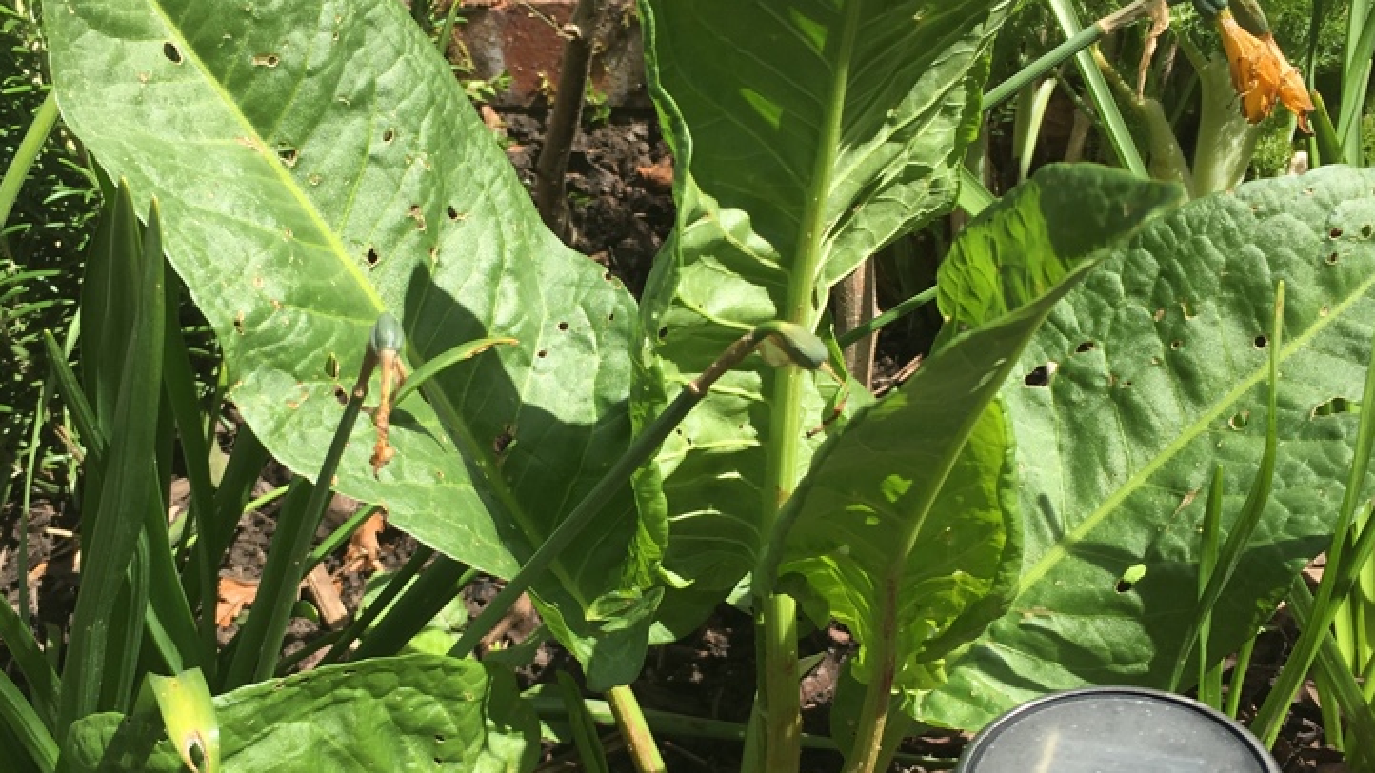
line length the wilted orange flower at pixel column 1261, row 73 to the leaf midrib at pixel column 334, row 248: 8.5 inches
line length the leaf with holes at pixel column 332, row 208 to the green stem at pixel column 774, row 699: 6.0 inches
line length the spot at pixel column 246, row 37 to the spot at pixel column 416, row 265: 2.6 inches
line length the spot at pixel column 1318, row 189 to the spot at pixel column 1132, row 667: 4.6 inches
